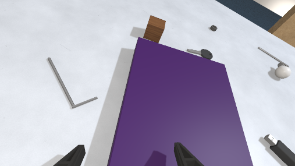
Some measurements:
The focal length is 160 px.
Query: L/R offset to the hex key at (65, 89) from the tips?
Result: 7.2 centimeters left.
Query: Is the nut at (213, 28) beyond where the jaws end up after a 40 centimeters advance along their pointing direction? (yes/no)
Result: No.
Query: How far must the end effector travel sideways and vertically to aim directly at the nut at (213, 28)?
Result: 17.2 centimeters right; 8.6 centimeters up.
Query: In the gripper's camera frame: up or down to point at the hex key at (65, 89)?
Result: Up.
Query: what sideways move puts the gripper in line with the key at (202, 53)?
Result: 12.2 centimeters right.
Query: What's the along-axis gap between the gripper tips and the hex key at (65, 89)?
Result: Approximately 5.7 centimeters.
